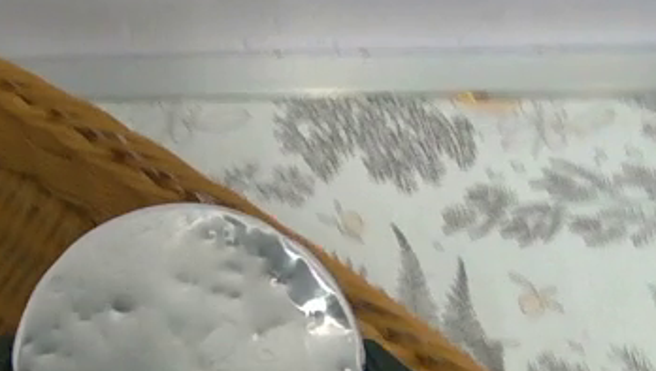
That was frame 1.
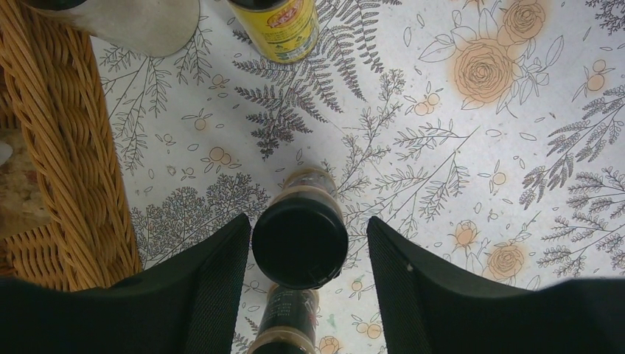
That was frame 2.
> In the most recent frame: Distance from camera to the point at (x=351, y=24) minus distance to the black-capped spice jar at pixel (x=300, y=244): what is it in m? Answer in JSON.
{"answer_m": 0.083}
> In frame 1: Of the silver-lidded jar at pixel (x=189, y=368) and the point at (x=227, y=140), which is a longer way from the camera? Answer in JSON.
{"answer": "point at (x=227, y=140)"}
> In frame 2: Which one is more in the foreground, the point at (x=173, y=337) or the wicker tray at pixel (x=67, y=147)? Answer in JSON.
{"answer": "point at (x=173, y=337)"}
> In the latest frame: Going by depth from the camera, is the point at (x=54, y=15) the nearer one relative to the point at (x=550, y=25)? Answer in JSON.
{"answer": true}
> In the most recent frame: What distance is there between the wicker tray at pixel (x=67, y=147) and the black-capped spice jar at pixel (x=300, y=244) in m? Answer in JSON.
{"answer_m": 0.161}
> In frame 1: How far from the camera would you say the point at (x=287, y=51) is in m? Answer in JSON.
{"answer_m": 0.359}
